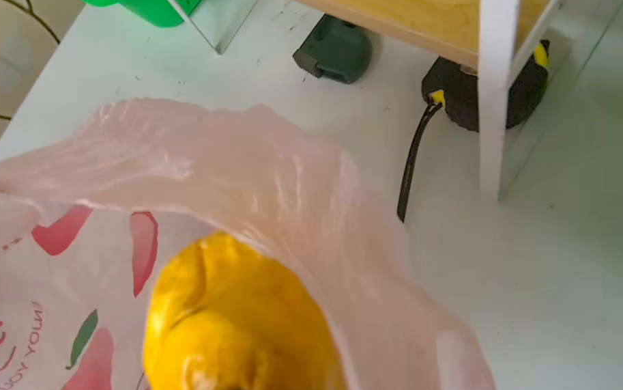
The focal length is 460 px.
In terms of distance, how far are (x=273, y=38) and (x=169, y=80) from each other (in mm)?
121

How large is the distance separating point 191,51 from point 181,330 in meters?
0.436

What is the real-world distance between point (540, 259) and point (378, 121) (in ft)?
0.470

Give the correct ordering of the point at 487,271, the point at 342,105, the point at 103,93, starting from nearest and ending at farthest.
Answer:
the point at 487,271
the point at 342,105
the point at 103,93

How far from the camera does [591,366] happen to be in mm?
291

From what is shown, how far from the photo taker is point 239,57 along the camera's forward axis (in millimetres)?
446

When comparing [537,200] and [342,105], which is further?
[342,105]

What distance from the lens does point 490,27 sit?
164 millimetres

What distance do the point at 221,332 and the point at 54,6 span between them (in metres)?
0.687

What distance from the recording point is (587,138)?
32.7cm

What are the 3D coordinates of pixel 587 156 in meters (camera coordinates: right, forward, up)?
(0.173, 0.324, 0.024)

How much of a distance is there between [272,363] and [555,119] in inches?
12.40

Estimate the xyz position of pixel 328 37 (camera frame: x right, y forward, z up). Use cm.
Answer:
(1.2, 39.2, 12.7)

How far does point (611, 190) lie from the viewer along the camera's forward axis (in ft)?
1.029

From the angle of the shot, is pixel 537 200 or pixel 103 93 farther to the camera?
pixel 103 93

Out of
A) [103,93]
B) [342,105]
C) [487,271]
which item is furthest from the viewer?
[103,93]

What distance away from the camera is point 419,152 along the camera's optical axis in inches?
14.11

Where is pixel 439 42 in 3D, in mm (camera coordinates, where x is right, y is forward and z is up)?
(52, 199, 60)

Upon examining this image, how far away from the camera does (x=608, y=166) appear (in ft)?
1.045

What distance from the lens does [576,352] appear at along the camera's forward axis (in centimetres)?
29.4

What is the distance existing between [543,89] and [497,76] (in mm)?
164

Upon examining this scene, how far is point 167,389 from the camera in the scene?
8.3 cm
